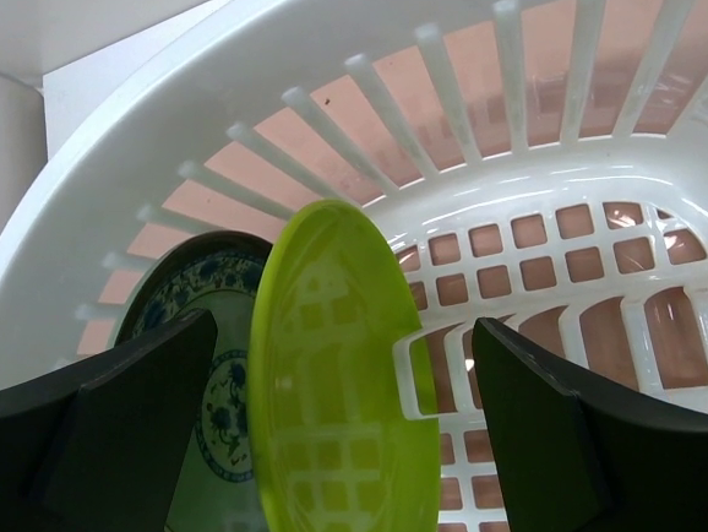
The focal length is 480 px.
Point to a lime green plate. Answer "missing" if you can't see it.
(342, 389)

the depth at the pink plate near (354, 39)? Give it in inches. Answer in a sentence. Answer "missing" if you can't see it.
missing

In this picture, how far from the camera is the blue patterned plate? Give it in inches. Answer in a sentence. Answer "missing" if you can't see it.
The distance between the camera and the blue patterned plate comes out to 7.8 inches.

